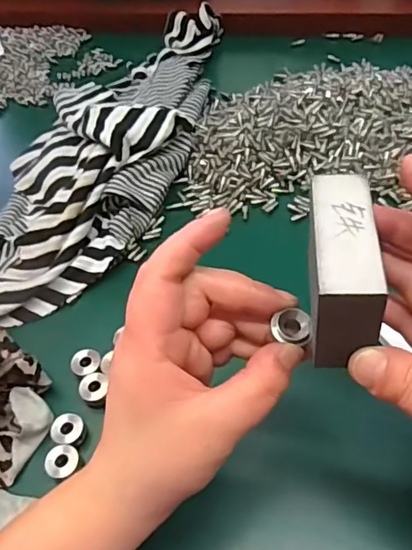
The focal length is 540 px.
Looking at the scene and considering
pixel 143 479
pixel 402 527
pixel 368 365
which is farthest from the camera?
pixel 402 527

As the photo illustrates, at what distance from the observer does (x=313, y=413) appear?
365mm

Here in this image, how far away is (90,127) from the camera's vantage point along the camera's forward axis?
44.6 cm

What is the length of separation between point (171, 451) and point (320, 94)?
14.30 inches

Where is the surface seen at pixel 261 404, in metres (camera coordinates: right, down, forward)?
(0.024, 0.056, 0.231)

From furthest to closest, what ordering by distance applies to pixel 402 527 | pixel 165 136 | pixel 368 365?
pixel 165 136, pixel 402 527, pixel 368 365

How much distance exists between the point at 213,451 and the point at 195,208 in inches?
9.78

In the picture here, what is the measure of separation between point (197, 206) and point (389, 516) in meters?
0.266

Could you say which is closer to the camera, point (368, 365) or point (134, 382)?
point (368, 365)

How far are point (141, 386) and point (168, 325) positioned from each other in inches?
1.13

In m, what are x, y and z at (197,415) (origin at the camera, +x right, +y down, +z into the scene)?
(-0.003, 0.061, 0.228)

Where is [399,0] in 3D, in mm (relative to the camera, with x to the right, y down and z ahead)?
(220, -308, 612)

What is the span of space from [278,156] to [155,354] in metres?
0.275

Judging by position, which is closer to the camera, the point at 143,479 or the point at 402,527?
the point at 143,479

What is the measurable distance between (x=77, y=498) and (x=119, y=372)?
6.1 centimetres

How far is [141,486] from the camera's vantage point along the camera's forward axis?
0.231 meters

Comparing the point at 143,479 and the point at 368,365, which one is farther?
the point at 143,479

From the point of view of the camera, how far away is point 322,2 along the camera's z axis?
62.3 centimetres

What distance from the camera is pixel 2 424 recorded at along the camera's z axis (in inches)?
13.48

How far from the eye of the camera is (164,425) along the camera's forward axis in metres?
0.229

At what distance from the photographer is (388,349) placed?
211 mm

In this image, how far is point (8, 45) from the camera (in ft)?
2.031

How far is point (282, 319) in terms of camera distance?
24.4cm
